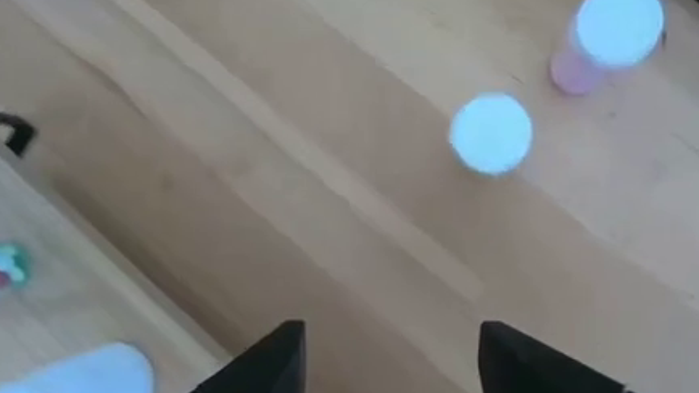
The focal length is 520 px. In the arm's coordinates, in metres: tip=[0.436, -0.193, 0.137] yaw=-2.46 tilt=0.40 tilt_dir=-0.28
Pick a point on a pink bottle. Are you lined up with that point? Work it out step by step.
Pink bottle: at (608, 36)
Spot straight below the gripper: (442, 277)
Error right in the picture ≈ 0.056 m
Error up in the picture ≈ 0.086 m
Picture right, in the arm's axes = (cos(yaw), sin(yaw)) = (cos(-2.46), sin(-2.46)) = (-0.777, -0.630)
Picture up, in the arm's axes = (-sin(yaw), cos(yaw)) = (0.630, -0.777)
Move = error right × picture right + error up × picture up = 0.056 × (-0.777, -0.630) + 0.086 × (0.630, -0.777) = (0.011, -0.102) m
Goal = tip + move = (0.436, -0.193) + (0.011, -0.102) = (0.447, -0.295) m
Distance to move = √(0.011² + (-0.102)²) = 0.103 m
Lined up (within 0.02 m)? 0.103 ≥ 0.02, so no
